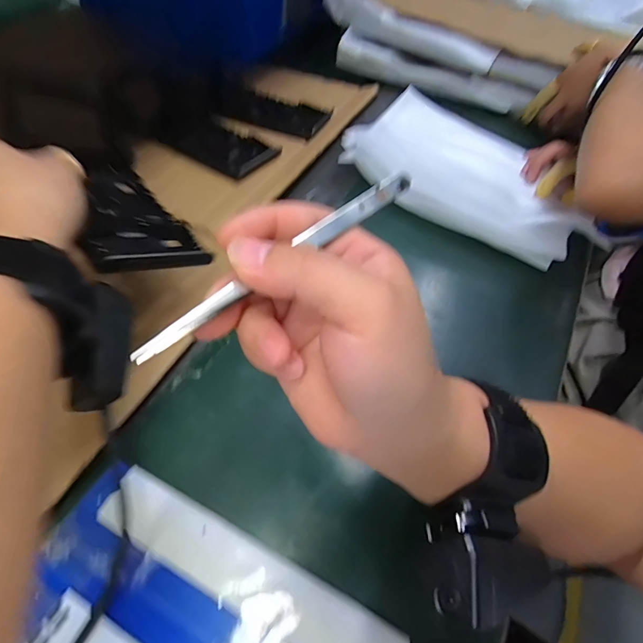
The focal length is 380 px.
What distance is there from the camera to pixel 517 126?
554 mm

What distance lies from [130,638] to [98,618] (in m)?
0.020

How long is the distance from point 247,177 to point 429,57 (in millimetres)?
348

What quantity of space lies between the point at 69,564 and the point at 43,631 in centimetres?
2.9

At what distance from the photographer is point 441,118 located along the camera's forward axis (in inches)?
19.74

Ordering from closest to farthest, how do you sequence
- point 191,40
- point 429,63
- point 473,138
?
point 473,138 → point 429,63 → point 191,40

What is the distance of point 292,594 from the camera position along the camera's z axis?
0.213m

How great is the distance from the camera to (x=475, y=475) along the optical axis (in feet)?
0.530

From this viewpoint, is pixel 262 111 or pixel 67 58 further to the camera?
pixel 67 58

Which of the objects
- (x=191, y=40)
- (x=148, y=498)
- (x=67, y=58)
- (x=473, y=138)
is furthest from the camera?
(x=67, y=58)

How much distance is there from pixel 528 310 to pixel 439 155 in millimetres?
221

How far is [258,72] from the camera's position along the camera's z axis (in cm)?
62.2

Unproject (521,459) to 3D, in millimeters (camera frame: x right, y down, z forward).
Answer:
(83, 58, 157)

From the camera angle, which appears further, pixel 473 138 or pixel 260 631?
pixel 473 138

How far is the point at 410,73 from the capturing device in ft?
1.904

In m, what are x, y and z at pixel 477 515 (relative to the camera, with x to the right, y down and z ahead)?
(0.067, 0.084, 0.163)

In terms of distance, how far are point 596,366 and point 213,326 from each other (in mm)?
545

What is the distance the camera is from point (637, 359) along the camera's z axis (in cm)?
46.9

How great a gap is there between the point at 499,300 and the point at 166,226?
0.301m

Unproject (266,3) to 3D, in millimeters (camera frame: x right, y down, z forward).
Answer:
(-85, -489, 594)

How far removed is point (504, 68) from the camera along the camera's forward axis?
0.533 meters

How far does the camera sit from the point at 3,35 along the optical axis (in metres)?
0.665

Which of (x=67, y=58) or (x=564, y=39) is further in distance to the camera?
(x=67, y=58)
